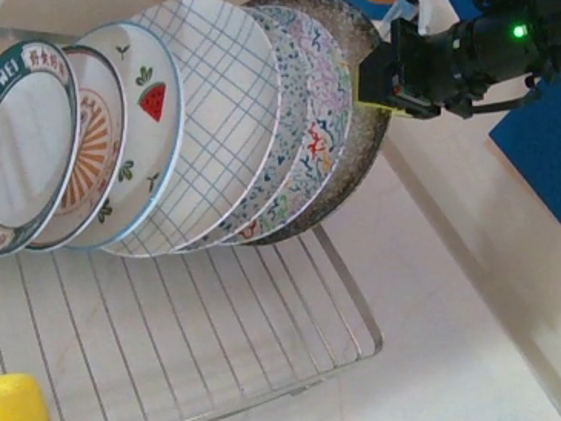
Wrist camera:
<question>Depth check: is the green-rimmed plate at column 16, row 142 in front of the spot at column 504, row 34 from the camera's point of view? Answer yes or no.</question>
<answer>no</answer>
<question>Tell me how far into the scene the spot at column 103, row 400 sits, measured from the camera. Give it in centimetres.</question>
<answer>around 51.0 centimetres</answer>
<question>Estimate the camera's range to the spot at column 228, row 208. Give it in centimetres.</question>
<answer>around 50.5 centimetres</answer>
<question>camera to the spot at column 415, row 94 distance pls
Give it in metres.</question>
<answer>around 0.497 metres</answer>
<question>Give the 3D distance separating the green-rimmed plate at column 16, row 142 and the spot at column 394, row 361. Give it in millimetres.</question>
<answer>around 446 millimetres</answer>
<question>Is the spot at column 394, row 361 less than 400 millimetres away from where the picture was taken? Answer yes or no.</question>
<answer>no</answer>
